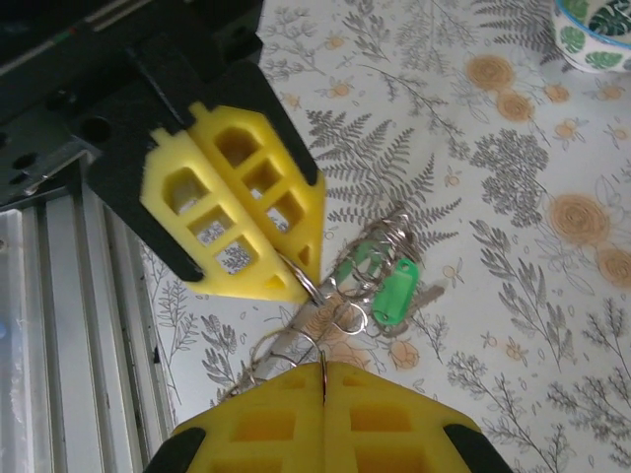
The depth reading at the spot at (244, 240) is 11 cm.
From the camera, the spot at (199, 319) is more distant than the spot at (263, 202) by 15 cm.
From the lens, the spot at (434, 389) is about 24 cm away.
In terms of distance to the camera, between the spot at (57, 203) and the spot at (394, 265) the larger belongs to the spot at (57, 203).
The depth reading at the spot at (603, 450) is 22 cm.
